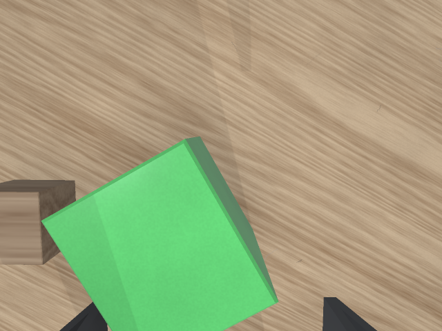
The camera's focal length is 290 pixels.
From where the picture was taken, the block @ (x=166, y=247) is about 86 millimeters away.
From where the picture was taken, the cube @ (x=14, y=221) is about 124 millimeters away.
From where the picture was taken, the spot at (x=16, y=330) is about 164 millimeters away.
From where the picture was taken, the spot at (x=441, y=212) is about 159 millimeters away.
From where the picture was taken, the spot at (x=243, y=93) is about 151 millimeters away.
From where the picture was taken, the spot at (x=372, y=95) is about 152 millimeters away.
